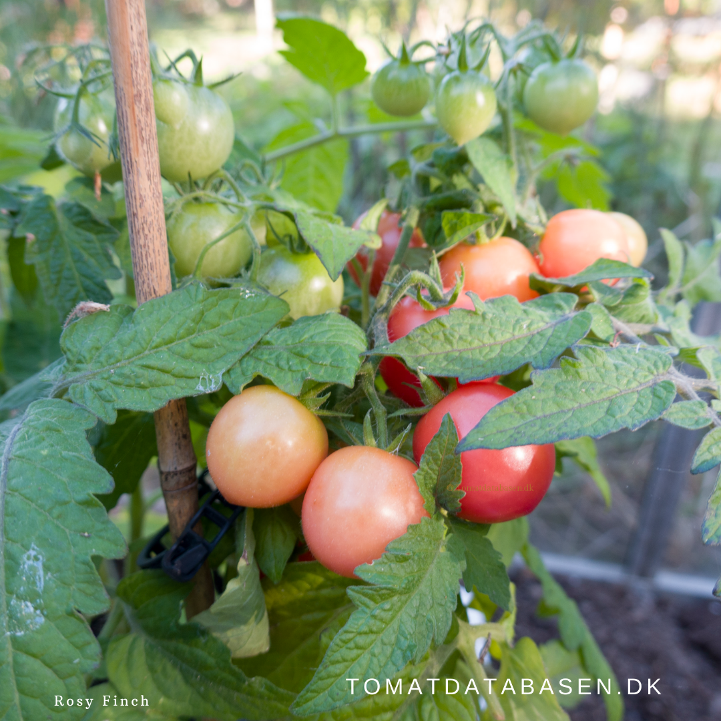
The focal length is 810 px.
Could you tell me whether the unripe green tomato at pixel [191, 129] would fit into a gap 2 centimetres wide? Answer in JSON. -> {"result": false}
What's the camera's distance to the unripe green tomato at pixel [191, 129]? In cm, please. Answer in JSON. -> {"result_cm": 28.3}
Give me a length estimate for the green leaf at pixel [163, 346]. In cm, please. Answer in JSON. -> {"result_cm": 7.5}
